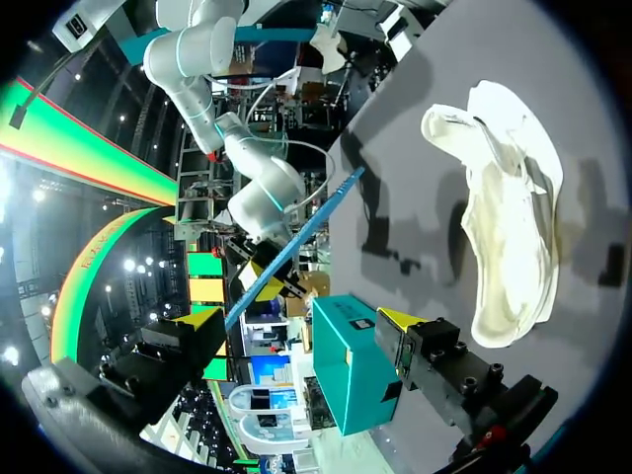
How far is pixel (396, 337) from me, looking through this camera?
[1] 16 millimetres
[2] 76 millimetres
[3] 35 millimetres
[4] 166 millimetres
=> 2
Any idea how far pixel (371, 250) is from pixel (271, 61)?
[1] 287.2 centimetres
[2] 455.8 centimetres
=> 2
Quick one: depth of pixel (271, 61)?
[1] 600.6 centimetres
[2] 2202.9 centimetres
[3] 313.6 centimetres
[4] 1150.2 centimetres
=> 3
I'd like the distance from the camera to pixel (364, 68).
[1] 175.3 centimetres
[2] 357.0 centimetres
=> 1
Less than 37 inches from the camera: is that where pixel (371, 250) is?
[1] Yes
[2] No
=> 1
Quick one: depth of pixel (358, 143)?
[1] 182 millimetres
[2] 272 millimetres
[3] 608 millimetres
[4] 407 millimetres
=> 3
